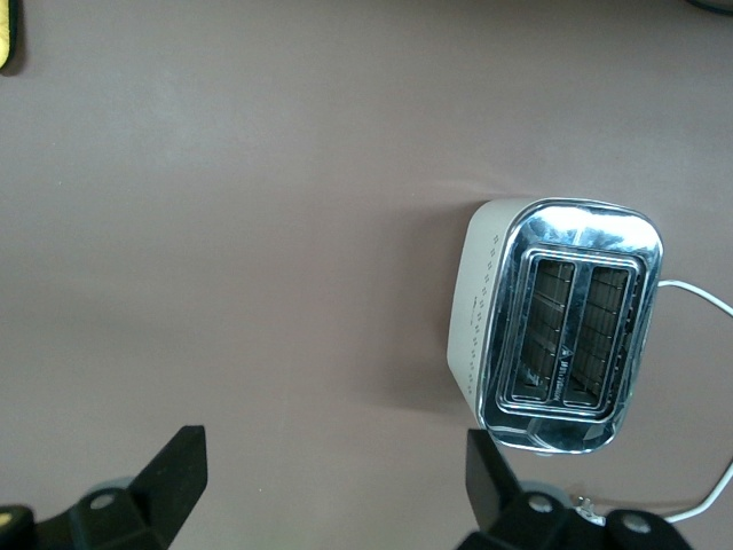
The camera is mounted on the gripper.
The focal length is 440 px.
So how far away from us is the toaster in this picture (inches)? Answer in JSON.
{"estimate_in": 16.7}
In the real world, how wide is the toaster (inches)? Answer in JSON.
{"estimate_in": 8.3}
